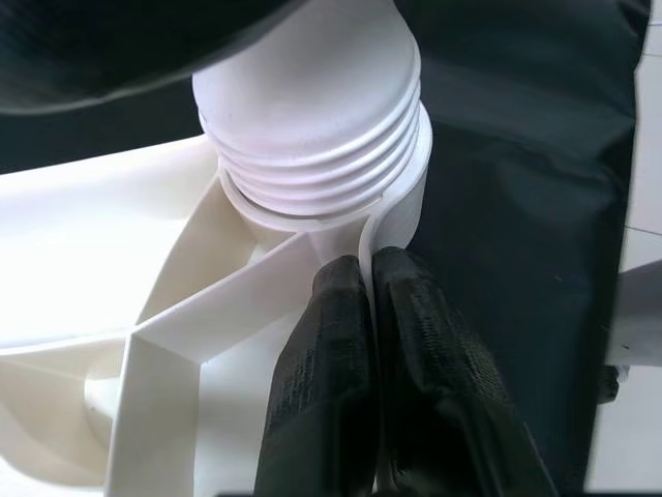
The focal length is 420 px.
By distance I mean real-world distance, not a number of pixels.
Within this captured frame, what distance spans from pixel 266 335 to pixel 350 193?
6.0 cm

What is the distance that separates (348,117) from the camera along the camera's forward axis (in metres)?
0.077

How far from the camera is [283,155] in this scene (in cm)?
8.3

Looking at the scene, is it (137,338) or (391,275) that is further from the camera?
(137,338)

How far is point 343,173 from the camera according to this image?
86mm

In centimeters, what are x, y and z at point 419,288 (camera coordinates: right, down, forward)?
(1.5, 0.7, 7.5)

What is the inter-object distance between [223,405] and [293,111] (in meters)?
0.099

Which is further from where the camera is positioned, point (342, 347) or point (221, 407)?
point (221, 407)

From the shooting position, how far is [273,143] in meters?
0.083

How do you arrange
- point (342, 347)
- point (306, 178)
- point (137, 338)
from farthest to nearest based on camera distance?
point (137, 338), point (306, 178), point (342, 347)

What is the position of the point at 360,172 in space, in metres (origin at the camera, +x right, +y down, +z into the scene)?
(0.005, -0.016, 0.089)

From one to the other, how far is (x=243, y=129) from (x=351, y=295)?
4.1 cm

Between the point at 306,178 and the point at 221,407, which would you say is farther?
the point at 221,407

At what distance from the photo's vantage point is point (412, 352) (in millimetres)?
60

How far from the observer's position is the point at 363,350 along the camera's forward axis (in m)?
0.064

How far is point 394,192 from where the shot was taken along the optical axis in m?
0.098

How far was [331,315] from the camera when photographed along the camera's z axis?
0.067m

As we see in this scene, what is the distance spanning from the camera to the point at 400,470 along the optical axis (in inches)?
2.59

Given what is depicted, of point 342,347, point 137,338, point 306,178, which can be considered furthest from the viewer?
point 137,338

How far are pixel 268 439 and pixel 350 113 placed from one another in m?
0.055

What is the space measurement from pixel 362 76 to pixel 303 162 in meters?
0.020

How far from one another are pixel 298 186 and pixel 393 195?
2.4 cm

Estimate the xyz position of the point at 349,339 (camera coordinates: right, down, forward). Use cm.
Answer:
(0.2, 1.4, 6.4)
